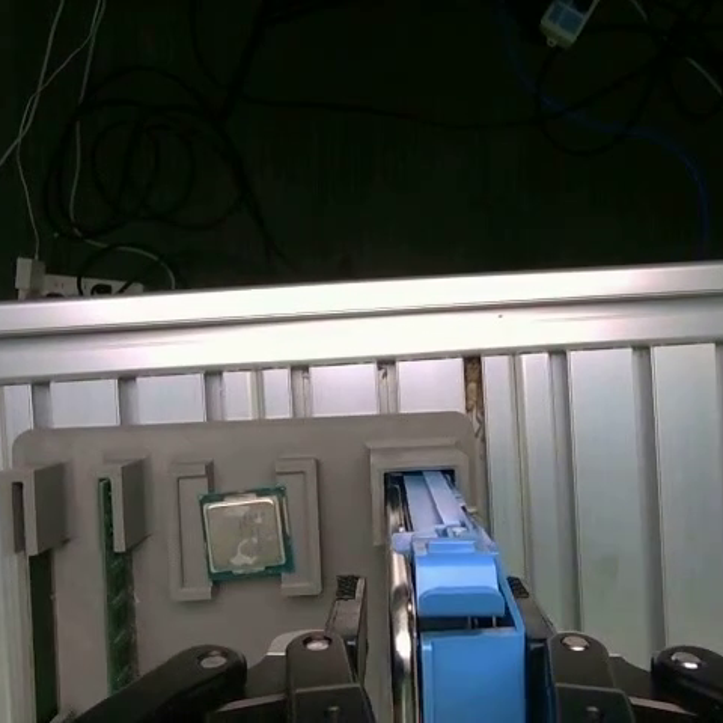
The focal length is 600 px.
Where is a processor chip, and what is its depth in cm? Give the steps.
Location: (247, 533)
Edge pixels: (241, 492), (251, 576)
Apparent size = √((251 − 241)² + (576 − 492)²) = 85 px
Real size ≈ 3.7 cm
Distance from the camera = focal length × real size ÷ apparent size = 600 × 3.7 ÷ 85 = 26.1 cm
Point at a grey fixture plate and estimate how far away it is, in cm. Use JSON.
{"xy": [82, 451], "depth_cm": 26.2}
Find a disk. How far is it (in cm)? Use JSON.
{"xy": [449, 601], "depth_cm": 11.8}
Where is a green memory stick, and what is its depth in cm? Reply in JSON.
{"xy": [115, 589], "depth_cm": 24.7}
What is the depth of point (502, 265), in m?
1.114
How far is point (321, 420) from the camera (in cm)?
26.8
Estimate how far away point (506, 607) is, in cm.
12.4
